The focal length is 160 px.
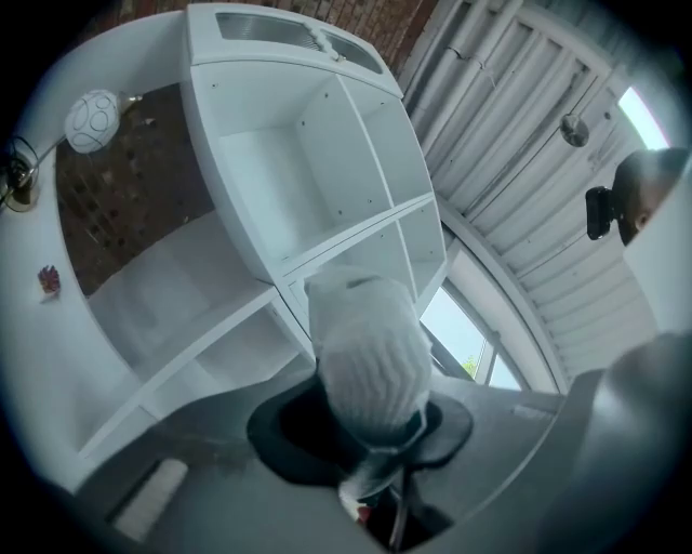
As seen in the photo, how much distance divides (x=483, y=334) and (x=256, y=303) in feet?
6.141

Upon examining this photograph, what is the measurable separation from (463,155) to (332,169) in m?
1.359

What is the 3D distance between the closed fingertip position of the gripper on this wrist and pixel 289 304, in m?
0.159

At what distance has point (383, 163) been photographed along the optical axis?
0.599 meters

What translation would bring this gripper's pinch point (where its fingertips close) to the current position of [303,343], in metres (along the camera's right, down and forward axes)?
(-0.083, 0.051, 0.140)

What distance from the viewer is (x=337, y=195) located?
0.472m

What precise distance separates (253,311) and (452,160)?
172.5 centimetres

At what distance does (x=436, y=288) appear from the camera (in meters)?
0.885

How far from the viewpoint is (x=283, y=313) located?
22.9 cm

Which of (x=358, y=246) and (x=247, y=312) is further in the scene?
(x=358, y=246)

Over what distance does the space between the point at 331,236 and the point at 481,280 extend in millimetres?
1459

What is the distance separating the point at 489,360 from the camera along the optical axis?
1.060 m

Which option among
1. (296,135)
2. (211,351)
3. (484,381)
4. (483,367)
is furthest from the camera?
(483,367)

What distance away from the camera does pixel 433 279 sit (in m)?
0.562

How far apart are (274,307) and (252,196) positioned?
1.140 feet

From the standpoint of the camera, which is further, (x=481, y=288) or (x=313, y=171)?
(x=481, y=288)

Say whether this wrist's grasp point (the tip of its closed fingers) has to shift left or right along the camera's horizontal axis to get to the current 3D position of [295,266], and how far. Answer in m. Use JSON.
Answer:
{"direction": "left", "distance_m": 0.089}

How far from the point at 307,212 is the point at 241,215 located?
33.1cm

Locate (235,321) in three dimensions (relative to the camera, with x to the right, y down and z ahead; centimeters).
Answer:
(-14.8, 5.5, 18.2)

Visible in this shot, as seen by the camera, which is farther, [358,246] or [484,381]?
[484,381]

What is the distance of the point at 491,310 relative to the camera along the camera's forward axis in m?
1.208

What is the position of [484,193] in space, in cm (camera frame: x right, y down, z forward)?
(115.6, -73.8, 106.1)

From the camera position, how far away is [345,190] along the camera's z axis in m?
0.441

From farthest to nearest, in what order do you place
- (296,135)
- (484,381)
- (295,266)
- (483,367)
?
(483,367)
(484,381)
(296,135)
(295,266)

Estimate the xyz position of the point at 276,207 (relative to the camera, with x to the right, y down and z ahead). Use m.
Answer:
(-0.211, -0.208, 0.425)

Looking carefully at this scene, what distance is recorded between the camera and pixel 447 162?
3.696 feet

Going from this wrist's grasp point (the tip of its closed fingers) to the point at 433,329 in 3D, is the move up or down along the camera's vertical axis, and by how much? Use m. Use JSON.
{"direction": "down", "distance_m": 0.351}
